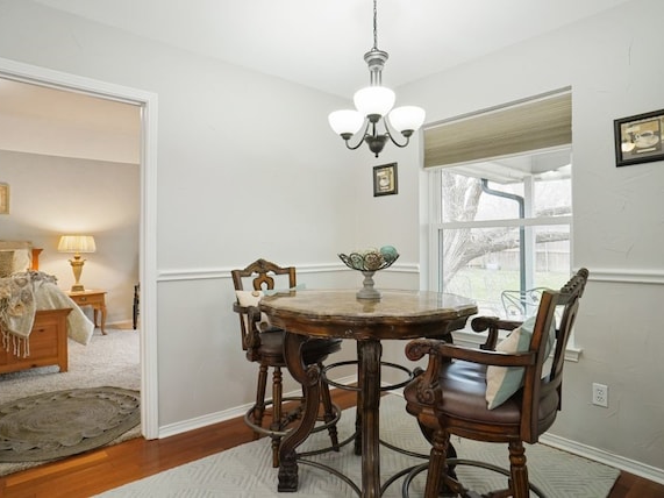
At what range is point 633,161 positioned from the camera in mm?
2201

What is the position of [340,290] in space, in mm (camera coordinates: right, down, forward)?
(44, 237, 2433)

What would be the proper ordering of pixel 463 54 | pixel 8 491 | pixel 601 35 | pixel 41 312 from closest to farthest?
pixel 8 491
pixel 601 35
pixel 463 54
pixel 41 312

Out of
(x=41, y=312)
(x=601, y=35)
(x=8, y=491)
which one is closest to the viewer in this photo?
(x=8, y=491)

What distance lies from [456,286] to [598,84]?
1.54m

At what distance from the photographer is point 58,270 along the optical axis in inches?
222

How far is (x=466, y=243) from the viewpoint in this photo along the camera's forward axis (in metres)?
3.14

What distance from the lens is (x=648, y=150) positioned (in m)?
2.15

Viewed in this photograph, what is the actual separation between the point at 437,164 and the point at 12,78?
8.70 feet

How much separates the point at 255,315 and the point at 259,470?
2.57 feet

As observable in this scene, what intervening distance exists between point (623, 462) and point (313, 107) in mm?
2999

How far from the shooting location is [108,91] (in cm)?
236

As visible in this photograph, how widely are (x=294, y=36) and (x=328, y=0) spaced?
43cm

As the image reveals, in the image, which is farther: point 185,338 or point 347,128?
point 185,338

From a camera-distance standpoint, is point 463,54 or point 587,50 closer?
point 587,50

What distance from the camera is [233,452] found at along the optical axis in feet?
7.68

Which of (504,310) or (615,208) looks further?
(504,310)

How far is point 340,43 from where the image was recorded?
2644 mm

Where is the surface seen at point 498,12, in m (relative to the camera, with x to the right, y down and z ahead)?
(0.89, -1.28, 2.32)

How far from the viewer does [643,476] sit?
2153 millimetres

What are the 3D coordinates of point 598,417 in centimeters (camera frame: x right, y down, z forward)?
(143, 90, 233)

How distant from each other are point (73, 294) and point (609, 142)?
5660 millimetres

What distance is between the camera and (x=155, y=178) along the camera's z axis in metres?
2.53
